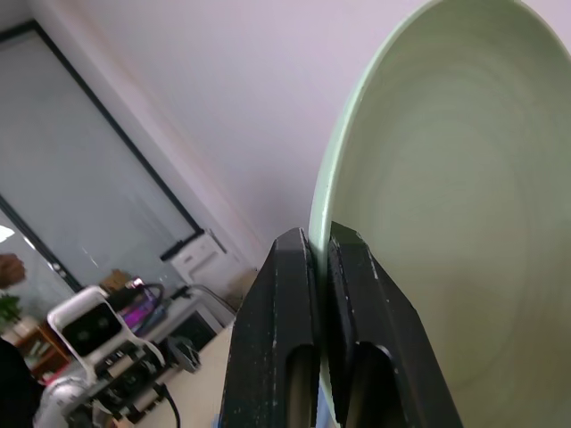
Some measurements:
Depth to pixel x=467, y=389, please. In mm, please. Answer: 136
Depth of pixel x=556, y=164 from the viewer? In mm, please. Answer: 163
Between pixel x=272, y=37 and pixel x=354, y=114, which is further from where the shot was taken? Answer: pixel x=272, y=37
